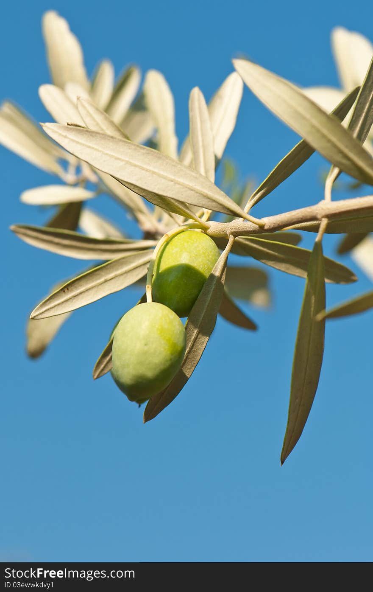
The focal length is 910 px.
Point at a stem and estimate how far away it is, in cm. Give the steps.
Location: (158, 250)
Endpoints: (146, 301), (192, 222)
Size in pixels = sqrt((192 - 146)^2 + (301 - 222)^2) = 91 px
Physical size ≈ 2.2 cm
Depth = focal length * physical size / size in pixels = 910 * 2.2 / 91 = 22.0 cm
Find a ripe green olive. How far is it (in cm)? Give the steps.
Location: (146, 350)
Endpoints: (133, 400), (158, 303)
Size in pixels = sqrt((158 - 133)^2 + (400 - 303)^2) = 100 px
Physical size ≈ 2.2 cm
Depth = focal length * physical size / size in pixels = 910 * 2.2 / 100 = 20.0 cm
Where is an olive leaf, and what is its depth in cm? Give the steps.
Location: (307, 353)
Endpoints: (282, 463), (320, 242)
Size in pixels = sqrt((320 - 282)^2 + (463 - 242)^2) = 224 px
Physical size ≈ 4.8 cm
Depth = focal length * physical size / size in pixels = 910 * 4.8 / 224 = 19.5 cm
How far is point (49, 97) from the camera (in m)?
0.273
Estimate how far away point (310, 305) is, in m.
0.195
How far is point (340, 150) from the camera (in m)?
0.186
